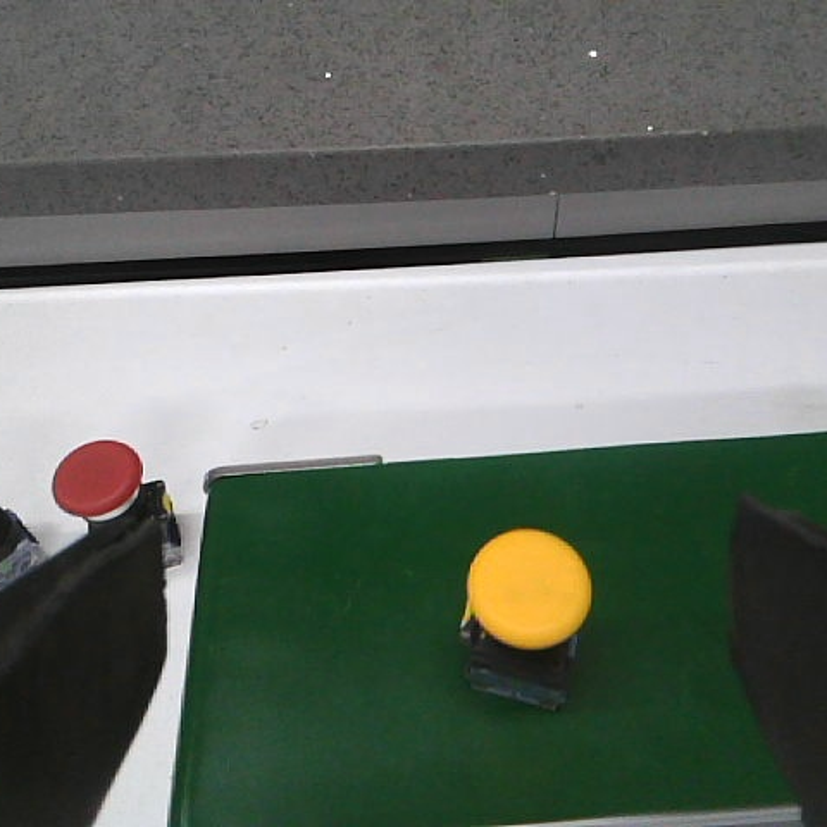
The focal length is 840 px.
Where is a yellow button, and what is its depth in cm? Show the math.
Location: (529, 586)
Opposite edges: (467, 589), (590, 589)
Size in the image = 590 - 467 = 123 px
True size ≈ 4.0 cm
Distance from the camera = focal length × true size / size in the image = 840 × 4.0 / 123 = 27.3 cm
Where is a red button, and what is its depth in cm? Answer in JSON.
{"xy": [95, 481], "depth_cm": 36.7}
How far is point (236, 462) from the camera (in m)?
0.458
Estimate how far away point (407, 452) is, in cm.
45.8
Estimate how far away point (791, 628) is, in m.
0.094
